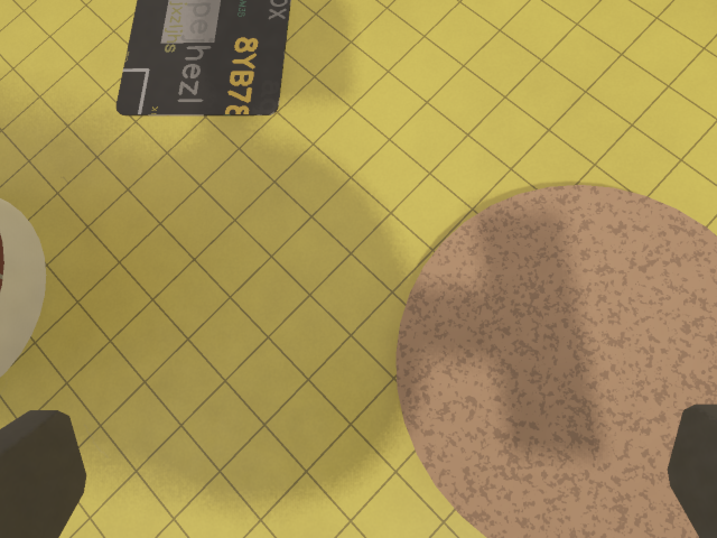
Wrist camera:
> Find the gripper displacement, left-right and up-down in the camera view, that aligns it with the spot at (151, 475). A rough figure will do.
60 millimetres left; 40 millimetres down
> my fingertips and the coaster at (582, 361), less than 30 millimetres apart? (Y/N)
N
> Does the direction the gripper faces take it within 50 millimetres of the spot at (245, 348)? (Y/N)
Y
> How far does the arm still need to advance before the fingertips are even with the spot at (245, 348)? A rough figure will do.
52 millimetres
